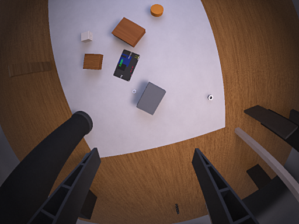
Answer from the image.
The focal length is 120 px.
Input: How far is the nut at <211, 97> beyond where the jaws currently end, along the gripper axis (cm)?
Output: roughly 27 centimetres
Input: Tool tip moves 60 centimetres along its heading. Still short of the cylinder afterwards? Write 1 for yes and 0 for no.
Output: 0
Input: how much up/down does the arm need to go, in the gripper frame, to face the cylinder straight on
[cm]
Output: 26 centimetres up
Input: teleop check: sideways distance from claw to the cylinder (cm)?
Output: 2 centimetres to the right
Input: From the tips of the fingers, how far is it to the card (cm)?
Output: roughly 29 centimetres
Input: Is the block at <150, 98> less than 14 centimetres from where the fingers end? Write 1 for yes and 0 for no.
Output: 0
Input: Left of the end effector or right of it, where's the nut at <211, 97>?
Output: right
